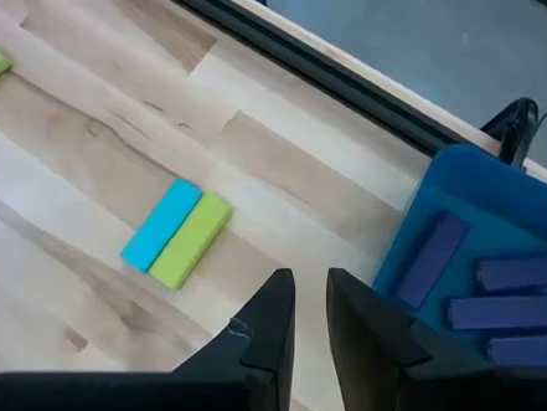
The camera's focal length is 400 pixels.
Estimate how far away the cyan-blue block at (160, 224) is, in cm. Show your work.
Physical size ≈ 7.6 cm
Endpoints: (131, 265), (191, 184)
Size in pixels = √((191 − 131)² + (265 − 184)²) = 101 px
Depth = focal length × physical size / size in pixels = 400 × 7.6 / 101 = 30.1 cm
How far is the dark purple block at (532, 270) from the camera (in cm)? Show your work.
Physical size ≈ 2.2 cm
Endpoints: (531, 255), (534, 286)
Size in pixels = √((534 − 531)² + (286 − 255)²) = 31 px
Depth = focal length × physical size / size in pixels = 400 × 2.2 / 31 = 28.4 cm
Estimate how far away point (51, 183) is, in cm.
33.4
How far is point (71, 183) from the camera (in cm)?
33.4
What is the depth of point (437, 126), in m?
0.318
